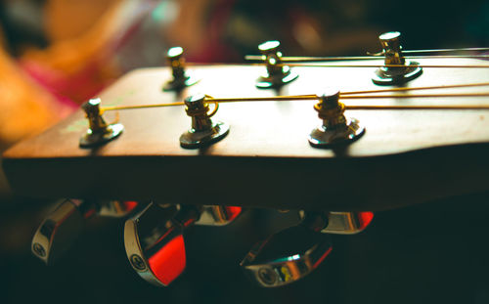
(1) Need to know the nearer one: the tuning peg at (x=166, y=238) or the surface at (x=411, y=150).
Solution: The surface at (x=411, y=150) is closer to the camera.
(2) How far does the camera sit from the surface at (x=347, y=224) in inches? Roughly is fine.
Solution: Maybe 9 inches.
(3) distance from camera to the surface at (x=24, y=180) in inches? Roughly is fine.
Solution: Its depth is about 10 inches.
